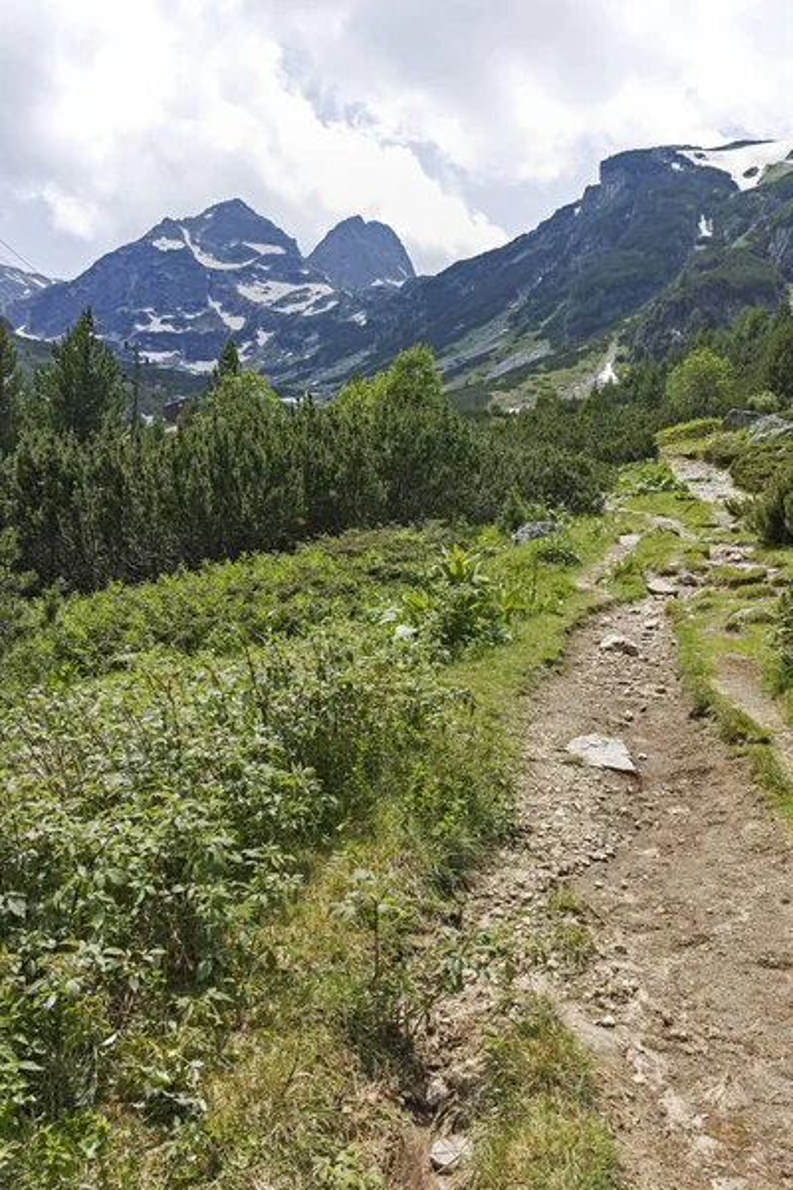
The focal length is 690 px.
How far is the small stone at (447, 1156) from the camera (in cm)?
355.3
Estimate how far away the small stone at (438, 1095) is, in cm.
394.1
